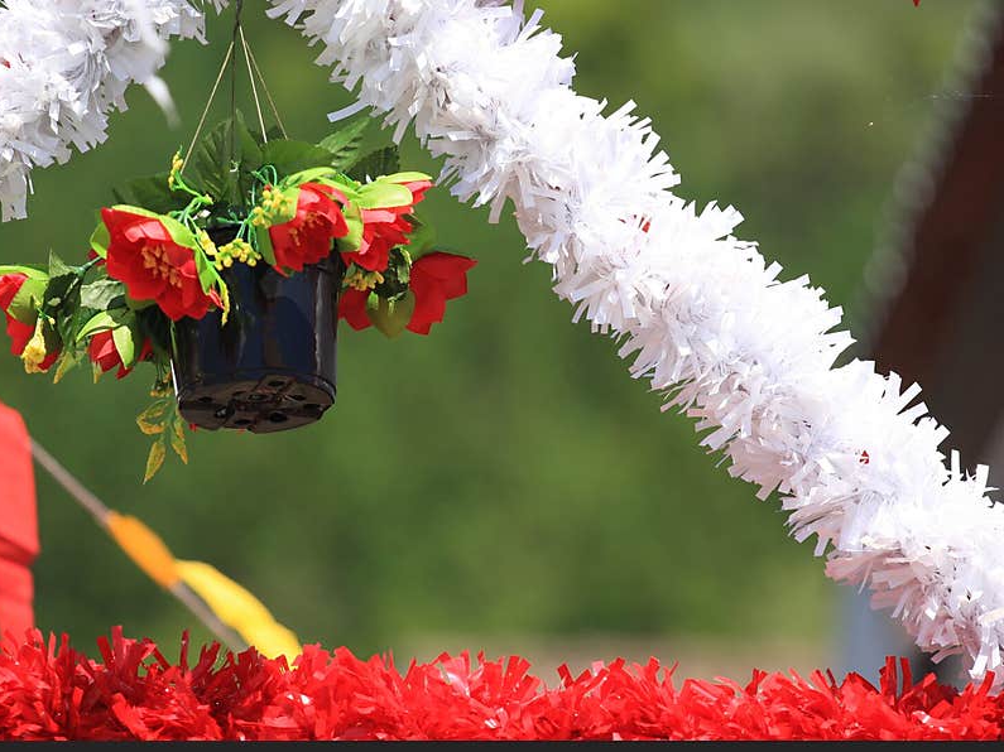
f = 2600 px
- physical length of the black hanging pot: 0.15 m
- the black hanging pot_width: 0.10 m
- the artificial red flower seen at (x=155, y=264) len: 0.10 m
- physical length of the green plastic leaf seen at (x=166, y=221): 0.06 m
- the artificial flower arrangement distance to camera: 1.80 m
